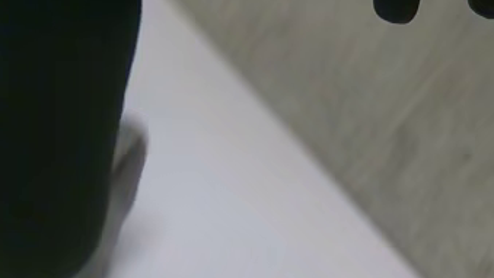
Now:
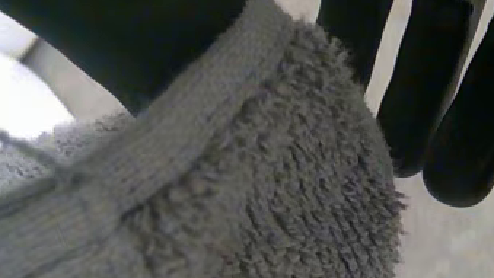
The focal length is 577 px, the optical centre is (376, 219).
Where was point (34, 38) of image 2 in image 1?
out of view
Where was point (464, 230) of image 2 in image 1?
out of view
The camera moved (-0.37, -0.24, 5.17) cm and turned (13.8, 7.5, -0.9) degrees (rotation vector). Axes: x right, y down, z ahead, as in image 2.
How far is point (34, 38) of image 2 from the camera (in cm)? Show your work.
Same point in image 1: out of view, so can't triangulate
Depth ≈ 84.4 cm
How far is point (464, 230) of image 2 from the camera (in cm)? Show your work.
Same point in image 1: out of view, so can't triangulate
Depth ≈ 62.6 cm
